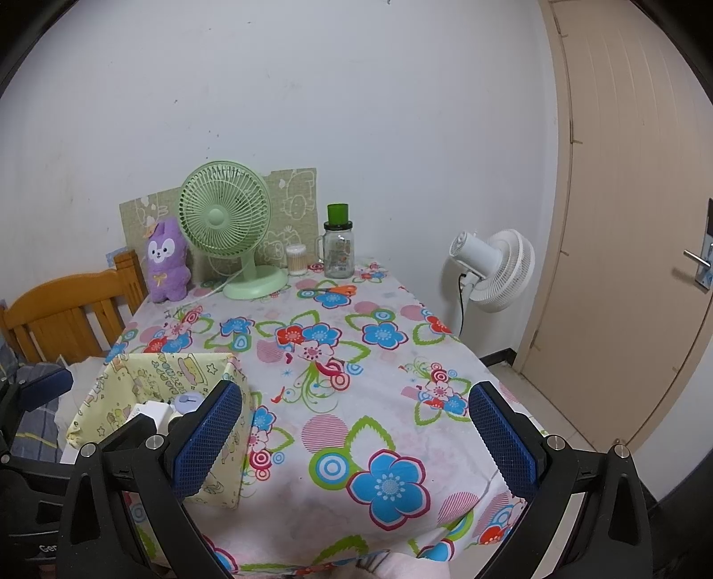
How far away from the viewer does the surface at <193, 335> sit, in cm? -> 47.6cm
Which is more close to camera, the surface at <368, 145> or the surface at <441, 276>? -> the surface at <368, 145>
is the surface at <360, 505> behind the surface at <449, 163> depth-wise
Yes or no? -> no
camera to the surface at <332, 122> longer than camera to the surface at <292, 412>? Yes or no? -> yes
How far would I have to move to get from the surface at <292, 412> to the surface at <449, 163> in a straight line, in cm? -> 84.4cm
